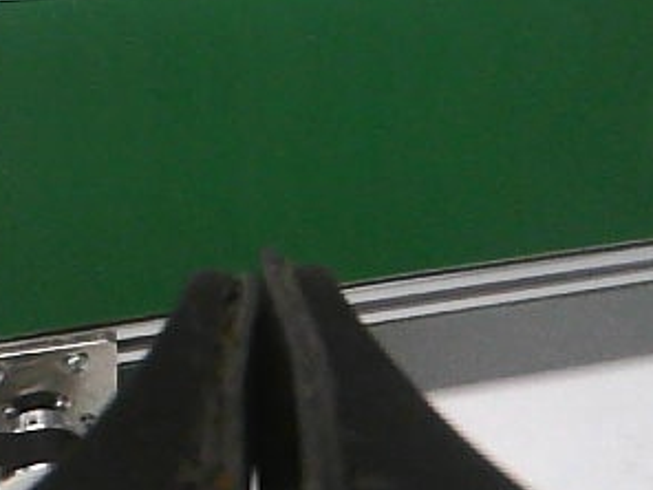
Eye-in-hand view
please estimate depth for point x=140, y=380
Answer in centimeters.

~8.9 centimeters

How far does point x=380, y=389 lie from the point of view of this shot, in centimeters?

~8.8 centimeters

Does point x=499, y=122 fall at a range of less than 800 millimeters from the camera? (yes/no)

Yes

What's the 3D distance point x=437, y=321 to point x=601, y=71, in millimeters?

~121 millimeters

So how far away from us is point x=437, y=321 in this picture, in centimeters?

~36.7 centimeters

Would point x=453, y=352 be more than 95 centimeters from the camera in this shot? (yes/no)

No

